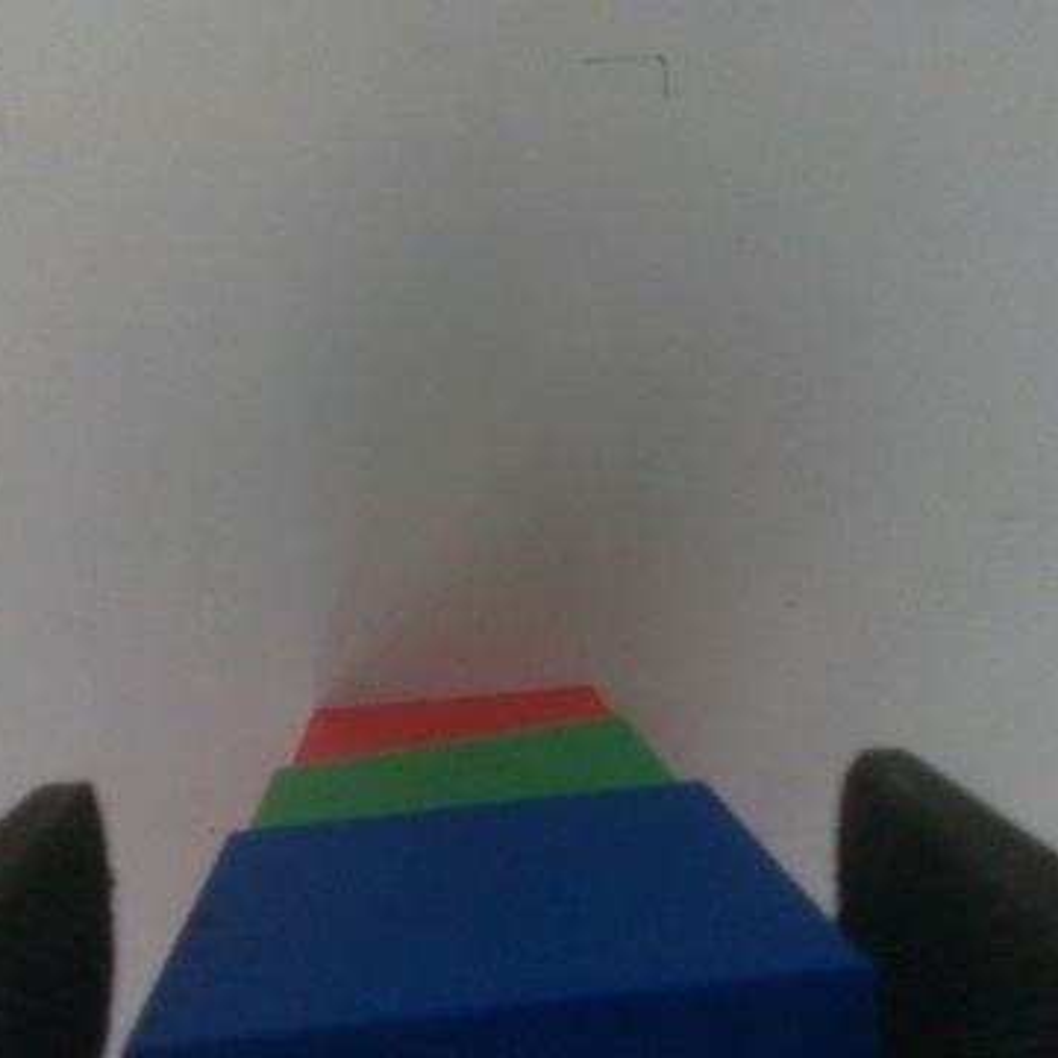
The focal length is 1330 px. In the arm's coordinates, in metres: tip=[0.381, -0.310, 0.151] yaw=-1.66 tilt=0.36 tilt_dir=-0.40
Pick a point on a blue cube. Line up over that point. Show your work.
Blue cube: pixel (492, 936)
Where the gripper would land: (493, 876)
Error right in the picture ≈ -0.001 m
Error up in the picture ≈ -0.004 m
Picture right, in the arm's axes = (cos(yaw), sin(yaw)) = (cos(-1.66), sin(-1.66)) = (-0.089, -0.996)
Picture up, in the arm's axes = (-sin(yaw), cos(yaw)) = (0.996, -0.089)
Move = error right × picture right + error up × picture up = -0.001 × (-0.089, -0.996) + (-0.004) × (0.996, -0.089) = (-0.004, 0.001) m
Target = tip + move = (0.381, -0.310) + (-0.004, 0.001) = (0.377, -0.309) m
Distance to move = √((-0.004)² + 0.001²) = 0.004 m
Lined up before the move (within 0.02 m)? 0.004 < 0.02, so yes
